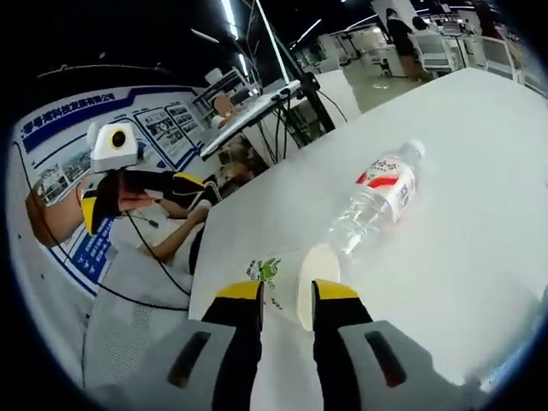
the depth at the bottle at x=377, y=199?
About 14.2 cm from the camera.
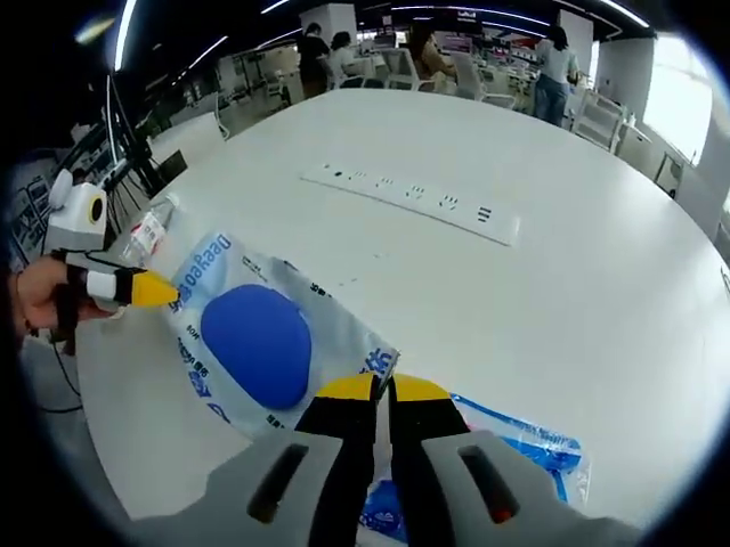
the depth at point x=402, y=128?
About 40.7 cm from the camera.
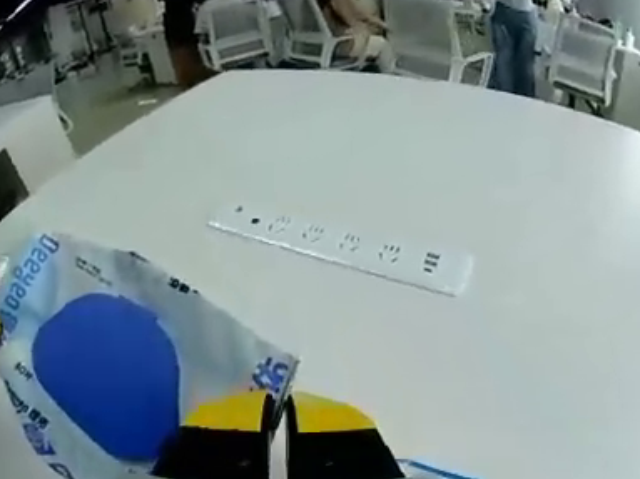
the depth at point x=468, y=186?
About 41.7 cm from the camera.
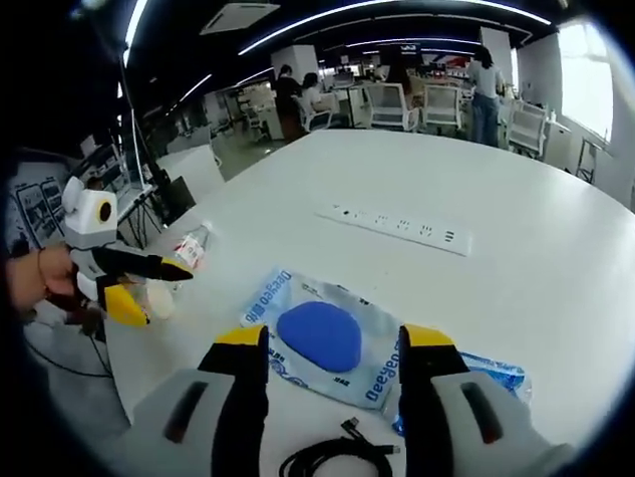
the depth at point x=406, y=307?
About 23.5 cm from the camera.
